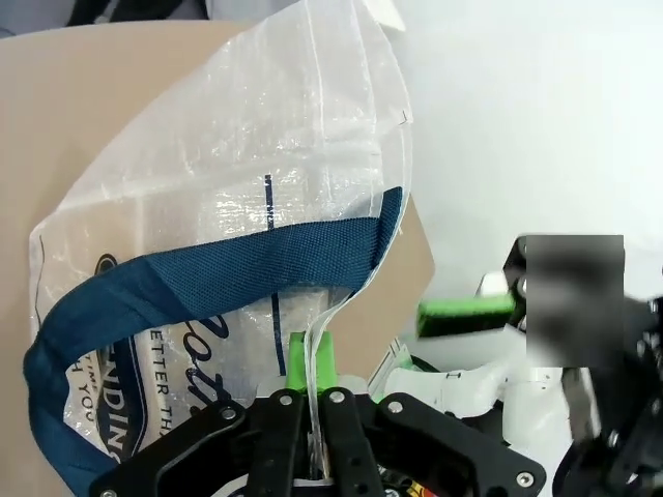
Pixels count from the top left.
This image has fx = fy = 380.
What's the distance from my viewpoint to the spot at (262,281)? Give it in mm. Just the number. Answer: 137
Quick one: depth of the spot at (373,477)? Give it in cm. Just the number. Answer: 7.3
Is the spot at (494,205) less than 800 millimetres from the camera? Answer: no
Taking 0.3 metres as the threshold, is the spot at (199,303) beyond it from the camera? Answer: no
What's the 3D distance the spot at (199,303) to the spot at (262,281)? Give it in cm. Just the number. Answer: 2.8
